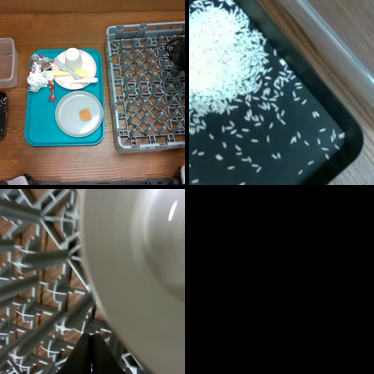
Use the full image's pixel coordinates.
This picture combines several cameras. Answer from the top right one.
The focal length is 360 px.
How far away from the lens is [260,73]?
36.3cm

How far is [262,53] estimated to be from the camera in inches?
14.40

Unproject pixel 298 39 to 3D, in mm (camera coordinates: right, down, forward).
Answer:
(19, -52, 370)

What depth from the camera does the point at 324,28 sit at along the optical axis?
0.274 m

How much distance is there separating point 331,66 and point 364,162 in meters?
0.103

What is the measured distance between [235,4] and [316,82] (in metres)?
0.109

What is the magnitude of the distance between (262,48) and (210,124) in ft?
0.290

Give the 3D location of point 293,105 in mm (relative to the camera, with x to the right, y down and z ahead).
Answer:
(13, 13, 361)

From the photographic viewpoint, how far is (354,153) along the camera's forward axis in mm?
347

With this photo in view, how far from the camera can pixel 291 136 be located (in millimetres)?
358

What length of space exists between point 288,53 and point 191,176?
15.0cm

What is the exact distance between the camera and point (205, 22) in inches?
14.47

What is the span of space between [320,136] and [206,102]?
0.114m

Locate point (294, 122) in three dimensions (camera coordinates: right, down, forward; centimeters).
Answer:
(1.4, 3.0, 35.9)

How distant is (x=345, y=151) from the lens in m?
0.357

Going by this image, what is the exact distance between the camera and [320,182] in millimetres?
333

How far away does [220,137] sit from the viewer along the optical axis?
357 millimetres
